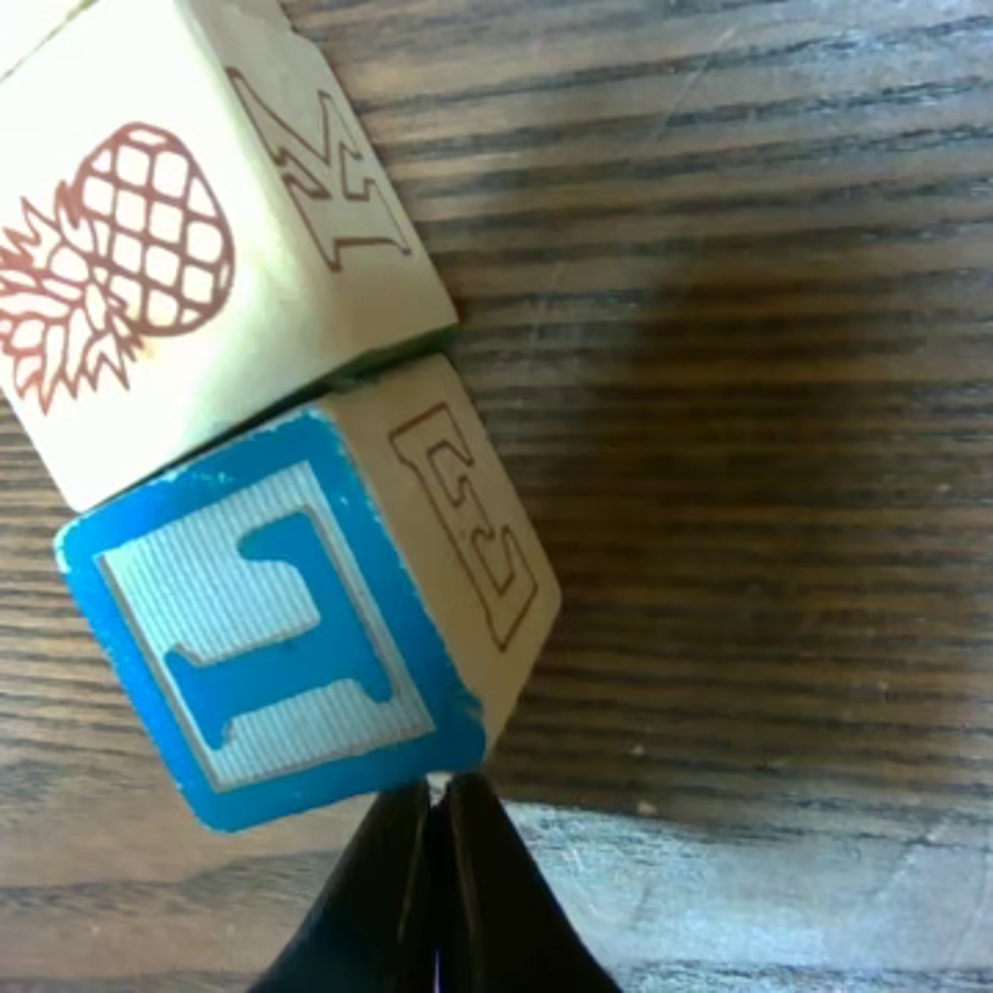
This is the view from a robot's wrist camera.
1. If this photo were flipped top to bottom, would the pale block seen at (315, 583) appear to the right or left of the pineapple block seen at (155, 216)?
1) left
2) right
2)
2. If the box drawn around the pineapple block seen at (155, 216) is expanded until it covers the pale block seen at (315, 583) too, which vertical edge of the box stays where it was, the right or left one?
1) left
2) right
1)
